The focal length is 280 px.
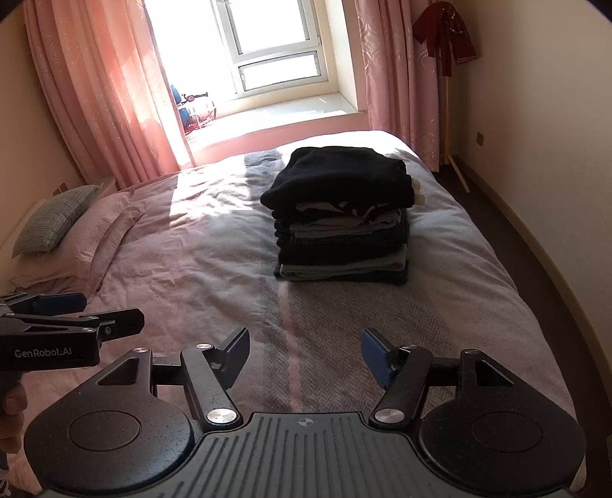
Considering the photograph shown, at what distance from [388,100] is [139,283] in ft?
5.45

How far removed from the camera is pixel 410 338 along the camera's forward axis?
53.8 centimetres

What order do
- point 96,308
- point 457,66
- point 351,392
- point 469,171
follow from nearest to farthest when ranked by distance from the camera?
point 351,392 → point 96,308 → point 457,66 → point 469,171

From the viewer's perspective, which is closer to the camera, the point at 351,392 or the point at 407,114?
the point at 351,392

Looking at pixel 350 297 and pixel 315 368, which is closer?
pixel 315 368

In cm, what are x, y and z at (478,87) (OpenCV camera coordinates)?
(112.8, -115.9, 133.5)

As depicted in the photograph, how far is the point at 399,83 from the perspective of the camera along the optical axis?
1430 mm

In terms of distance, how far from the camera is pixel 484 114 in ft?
4.61

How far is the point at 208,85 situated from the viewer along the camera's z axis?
201.8cm

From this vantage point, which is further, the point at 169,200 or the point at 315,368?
the point at 169,200

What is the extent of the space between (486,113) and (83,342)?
2.07m

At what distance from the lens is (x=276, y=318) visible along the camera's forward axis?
2.126ft

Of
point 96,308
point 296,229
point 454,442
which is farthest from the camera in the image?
point 96,308

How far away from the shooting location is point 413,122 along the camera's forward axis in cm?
159.5

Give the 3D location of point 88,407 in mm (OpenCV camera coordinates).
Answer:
(-53, 35, 48)

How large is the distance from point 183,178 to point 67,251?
67.8 cm

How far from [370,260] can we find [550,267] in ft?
4.28

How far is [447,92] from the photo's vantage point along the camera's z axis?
4.701ft

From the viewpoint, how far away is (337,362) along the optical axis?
0.55 meters

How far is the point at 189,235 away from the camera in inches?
37.76

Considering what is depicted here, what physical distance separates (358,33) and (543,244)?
1.65 metres

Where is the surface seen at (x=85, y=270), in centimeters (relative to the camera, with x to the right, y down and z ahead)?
(-76.5, 1.9, 78.2)

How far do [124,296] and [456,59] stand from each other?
2.10 meters
